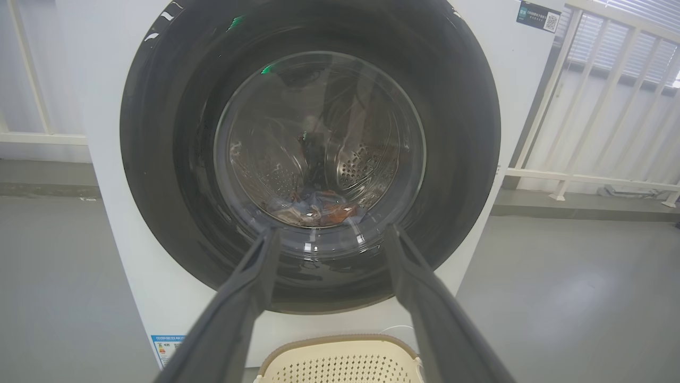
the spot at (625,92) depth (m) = 1.28
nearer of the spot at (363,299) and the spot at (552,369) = spot at (363,299)
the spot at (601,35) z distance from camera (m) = 1.15
